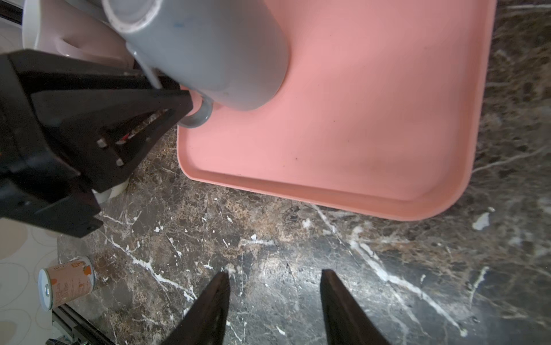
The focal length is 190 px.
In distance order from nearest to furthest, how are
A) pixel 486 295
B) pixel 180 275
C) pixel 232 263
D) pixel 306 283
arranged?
pixel 486 295
pixel 306 283
pixel 232 263
pixel 180 275

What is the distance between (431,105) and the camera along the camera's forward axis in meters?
0.125

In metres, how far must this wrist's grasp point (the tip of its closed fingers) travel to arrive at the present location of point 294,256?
0.089

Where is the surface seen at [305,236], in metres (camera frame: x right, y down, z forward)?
(0.027, 0.055, 0.173)

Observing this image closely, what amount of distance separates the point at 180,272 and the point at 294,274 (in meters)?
0.175

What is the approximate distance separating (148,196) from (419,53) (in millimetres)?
355

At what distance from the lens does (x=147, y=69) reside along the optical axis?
120 mm

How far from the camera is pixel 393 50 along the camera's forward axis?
13.5 centimetres

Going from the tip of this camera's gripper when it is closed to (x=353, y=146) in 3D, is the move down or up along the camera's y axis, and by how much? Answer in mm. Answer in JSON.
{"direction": "up", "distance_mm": 68}

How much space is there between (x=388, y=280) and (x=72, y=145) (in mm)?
213

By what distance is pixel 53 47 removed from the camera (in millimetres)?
233

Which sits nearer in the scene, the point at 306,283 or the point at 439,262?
the point at 439,262

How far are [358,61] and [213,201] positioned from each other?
0.642 feet

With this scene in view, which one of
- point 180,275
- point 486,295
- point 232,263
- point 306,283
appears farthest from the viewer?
point 180,275

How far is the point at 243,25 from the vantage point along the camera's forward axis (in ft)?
0.383

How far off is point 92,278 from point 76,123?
48.2 cm

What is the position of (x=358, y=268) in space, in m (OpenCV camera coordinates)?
(0.065, 0.071, 0.151)

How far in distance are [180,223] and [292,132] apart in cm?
19.4

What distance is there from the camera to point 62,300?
0.371 m

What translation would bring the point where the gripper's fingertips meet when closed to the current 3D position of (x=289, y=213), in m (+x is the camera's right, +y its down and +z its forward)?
(0.014, -0.013, 0.086)

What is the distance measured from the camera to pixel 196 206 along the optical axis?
9.60 inches

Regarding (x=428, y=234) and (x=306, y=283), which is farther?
(x=306, y=283)

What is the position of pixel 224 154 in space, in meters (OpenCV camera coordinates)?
(-0.056, -0.017, 0.215)

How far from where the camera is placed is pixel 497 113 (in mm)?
113

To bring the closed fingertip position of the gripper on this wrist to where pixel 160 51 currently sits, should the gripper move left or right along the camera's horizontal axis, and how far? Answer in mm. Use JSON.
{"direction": "left", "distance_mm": 61}

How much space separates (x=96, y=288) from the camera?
40.5 centimetres
